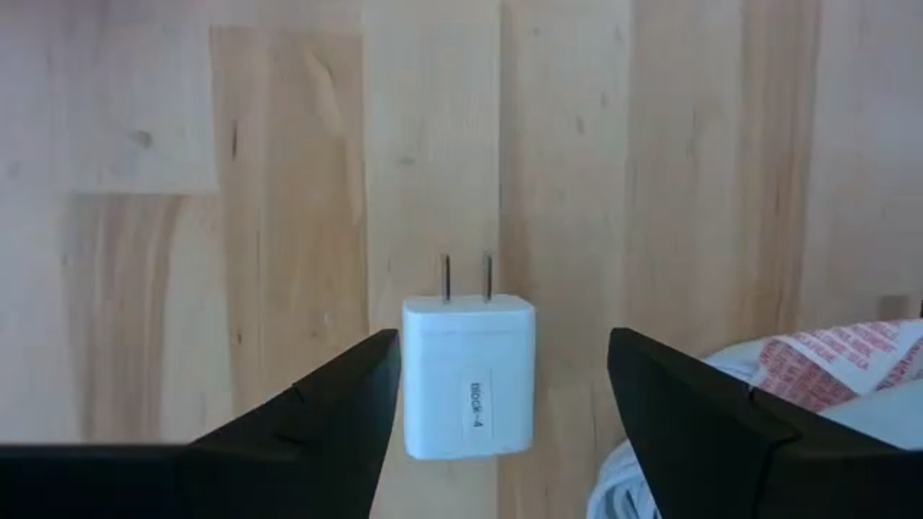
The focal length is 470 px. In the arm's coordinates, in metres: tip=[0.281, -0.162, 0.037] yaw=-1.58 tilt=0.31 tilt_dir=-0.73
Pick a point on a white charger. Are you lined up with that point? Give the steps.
White charger: pixel (469, 332)
Where the gripper would land: (485, 322)
Offset right in the image ≈ -0.004 m
Offset up in the image ≈ -0.002 m
Image right, in the arm's axes = (cos(yaw), sin(yaw)) = (cos(-1.58), sin(-1.58)) = (-0.009, -1.000)
Image up, in the arm's axes = (-sin(yaw), cos(yaw)) = (1.000, -0.009)
Move = offset right × image right + offset up × image up = -0.004 × (-0.009, -1.000) + (-0.002) × (1.000, -0.009) = (-0.002, 0.004) m
Goal = tip + move = (0.281, -0.162) + (-0.002, 0.004) = (0.279, -0.158) m
Length of the move = √((-0.002)² + 0.004²) = 0.004 m
Lined up (within 0.02 m)? 0.004 < 0.02, so yes
